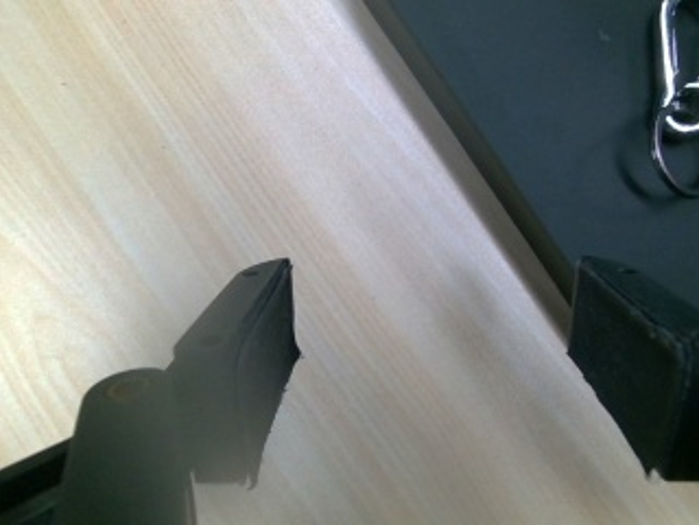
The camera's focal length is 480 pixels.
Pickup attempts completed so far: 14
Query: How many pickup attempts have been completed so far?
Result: 14 attempts
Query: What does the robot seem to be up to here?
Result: The gripper is open above the table, perhaps getting ready to pick something up, but the exact task isn't clear.
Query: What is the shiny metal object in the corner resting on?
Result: It is resting on a dark, flat surface that lies next to the light wood.
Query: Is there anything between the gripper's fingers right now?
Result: No, the gripper is open and isn't holding anything.
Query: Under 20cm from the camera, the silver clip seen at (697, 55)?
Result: yes
